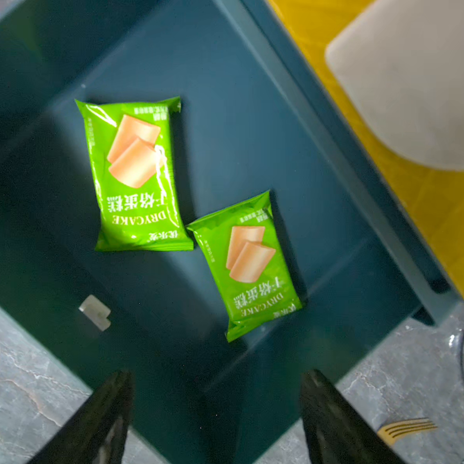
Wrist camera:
(1) What's the forward offset of the green packet located at x=128, y=132 from the fingertips along the tool axis?
Solution: Approximately 12.7 centimeters.
(2) Does the green packet located at x=128, y=132 lie on the left-hand or right-hand side of the gripper?
Solution: Left.
(3) In the wrist camera image, what side-to-side and up-down translation aligns the tool tip with the gold fork located at x=391, y=432?
Solution: Right 20.3 centimeters, down 24.1 centimeters.
(4) Please estimate how far the gold fork located at x=391, y=432 lies ahead of the gripper tips along its pointing axis.
Solution: Approximately 11.5 centimeters.
(5) Up or down from the gripper's aim in the wrist cam: how far to the green packet located at x=128, y=132?
Solution: Up 6.5 centimeters.
